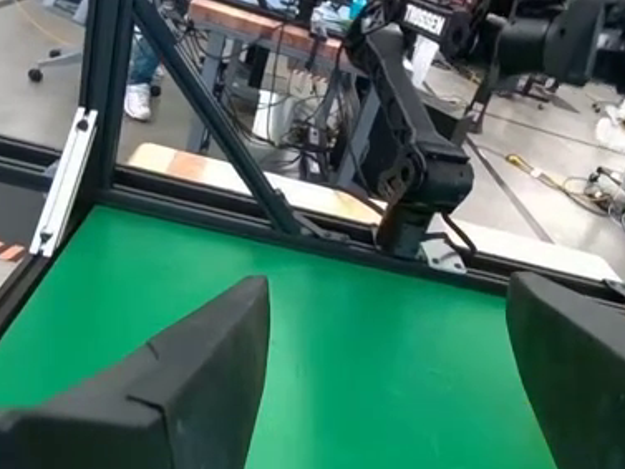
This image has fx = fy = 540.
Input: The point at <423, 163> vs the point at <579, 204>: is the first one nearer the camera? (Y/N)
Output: Y
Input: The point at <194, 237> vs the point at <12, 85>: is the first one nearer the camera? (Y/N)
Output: Y
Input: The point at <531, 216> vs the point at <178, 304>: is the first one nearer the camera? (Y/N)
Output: N
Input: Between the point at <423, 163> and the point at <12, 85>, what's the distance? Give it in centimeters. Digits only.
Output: 280.7
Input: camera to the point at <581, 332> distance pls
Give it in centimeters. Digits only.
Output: 7.7
